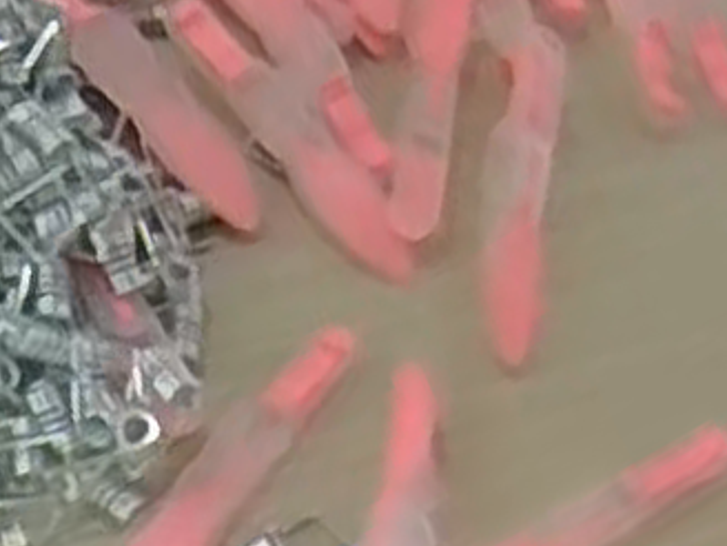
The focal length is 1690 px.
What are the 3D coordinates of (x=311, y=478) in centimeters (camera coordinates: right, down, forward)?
(-1.0, 4.0, 33.2)

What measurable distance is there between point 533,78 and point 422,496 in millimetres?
107

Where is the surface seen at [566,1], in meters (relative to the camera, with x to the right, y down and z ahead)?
(0.048, -0.064, 0.407)

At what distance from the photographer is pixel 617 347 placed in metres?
0.354

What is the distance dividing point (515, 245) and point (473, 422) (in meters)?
0.042

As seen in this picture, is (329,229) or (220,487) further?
(329,229)

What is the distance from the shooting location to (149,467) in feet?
1.062

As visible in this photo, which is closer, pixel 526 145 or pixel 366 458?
pixel 366 458

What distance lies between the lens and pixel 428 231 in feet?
1.180

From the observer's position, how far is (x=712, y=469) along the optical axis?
333mm

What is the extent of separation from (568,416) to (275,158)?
0.086 m

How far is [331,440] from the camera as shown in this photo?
1.105 feet

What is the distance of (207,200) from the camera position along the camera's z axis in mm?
365

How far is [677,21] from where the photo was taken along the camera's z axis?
0.403 meters

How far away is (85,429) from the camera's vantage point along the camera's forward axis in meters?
0.325

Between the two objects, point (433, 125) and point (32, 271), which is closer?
point (32, 271)

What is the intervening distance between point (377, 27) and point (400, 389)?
0.314 ft

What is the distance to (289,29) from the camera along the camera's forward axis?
15.12 inches

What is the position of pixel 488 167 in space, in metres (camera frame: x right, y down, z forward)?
(0.027, -0.023, 0.369)

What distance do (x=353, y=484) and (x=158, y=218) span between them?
2.74 inches
